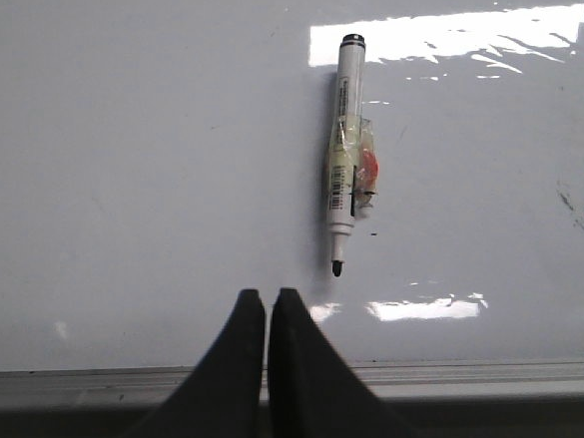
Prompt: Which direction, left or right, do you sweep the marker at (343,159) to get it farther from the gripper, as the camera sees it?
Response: right

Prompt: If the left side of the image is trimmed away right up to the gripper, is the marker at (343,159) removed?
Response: no

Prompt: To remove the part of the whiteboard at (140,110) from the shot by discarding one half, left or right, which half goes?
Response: left

